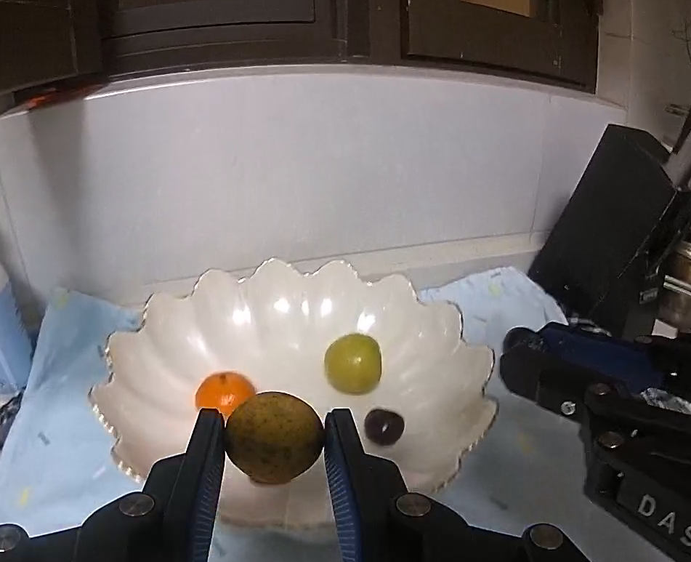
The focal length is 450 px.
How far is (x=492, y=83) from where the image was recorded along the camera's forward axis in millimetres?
446

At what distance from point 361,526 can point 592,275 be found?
470 millimetres

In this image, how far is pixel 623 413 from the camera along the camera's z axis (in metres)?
0.11

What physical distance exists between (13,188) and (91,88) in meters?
0.11

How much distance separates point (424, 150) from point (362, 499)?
1.361ft

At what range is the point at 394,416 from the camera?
0.31 m

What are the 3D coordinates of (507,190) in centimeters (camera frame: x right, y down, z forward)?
(20.0, -11.1, 51.3)

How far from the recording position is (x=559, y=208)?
1.849 ft

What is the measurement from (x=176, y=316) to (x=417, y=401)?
21.4 centimetres

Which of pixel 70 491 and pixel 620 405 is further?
pixel 70 491

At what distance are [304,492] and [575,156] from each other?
530 mm

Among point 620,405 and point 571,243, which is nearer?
point 620,405

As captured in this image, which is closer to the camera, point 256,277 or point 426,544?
point 426,544

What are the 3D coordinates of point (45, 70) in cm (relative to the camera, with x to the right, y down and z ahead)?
(-19.3, -14.7, 22.5)

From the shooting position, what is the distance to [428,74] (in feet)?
1.39

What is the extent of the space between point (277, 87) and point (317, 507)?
33.1cm

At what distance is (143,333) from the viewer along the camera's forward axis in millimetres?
332

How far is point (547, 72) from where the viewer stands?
0.54 meters

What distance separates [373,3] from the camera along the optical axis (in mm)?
416

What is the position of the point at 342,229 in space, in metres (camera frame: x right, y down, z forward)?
(-0.002, -0.053, 0.455)

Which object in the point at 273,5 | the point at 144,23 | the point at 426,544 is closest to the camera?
the point at 426,544

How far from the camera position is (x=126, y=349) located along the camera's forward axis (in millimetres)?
308

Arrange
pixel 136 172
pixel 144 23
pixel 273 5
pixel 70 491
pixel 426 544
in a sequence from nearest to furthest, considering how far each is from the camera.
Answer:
pixel 426 544, pixel 70 491, pixel 136 172, pixel 144 23, pixel 273 5
